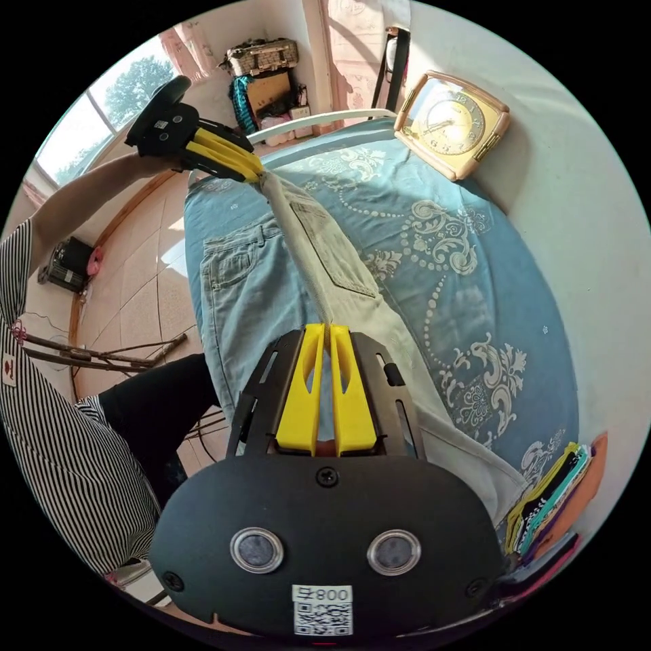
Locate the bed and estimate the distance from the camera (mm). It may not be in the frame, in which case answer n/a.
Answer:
[475, 298], 439 mm
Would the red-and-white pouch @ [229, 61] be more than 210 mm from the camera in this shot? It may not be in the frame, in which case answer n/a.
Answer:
n/a
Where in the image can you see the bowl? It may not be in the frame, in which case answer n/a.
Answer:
n/a
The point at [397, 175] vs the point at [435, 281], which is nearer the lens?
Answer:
The point at [435, 281]
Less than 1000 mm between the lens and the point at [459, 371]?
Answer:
Yes
